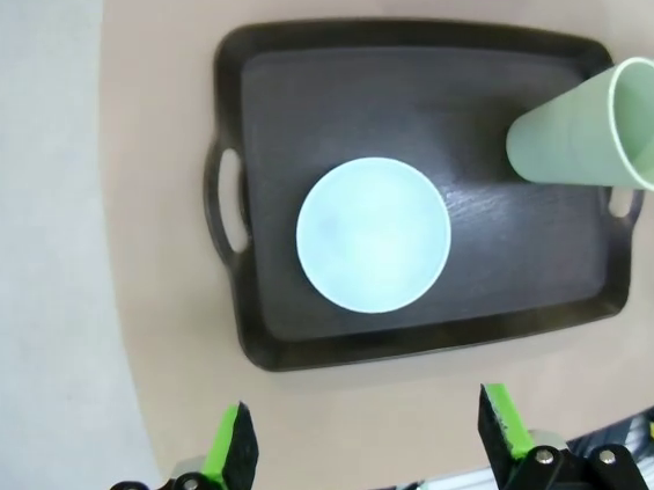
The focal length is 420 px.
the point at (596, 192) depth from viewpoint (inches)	16
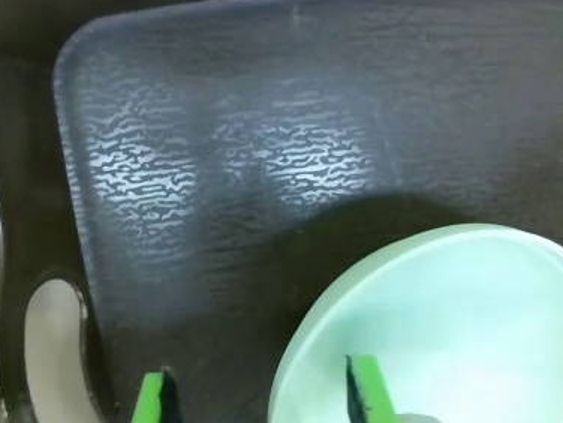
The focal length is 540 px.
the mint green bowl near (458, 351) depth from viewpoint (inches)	7
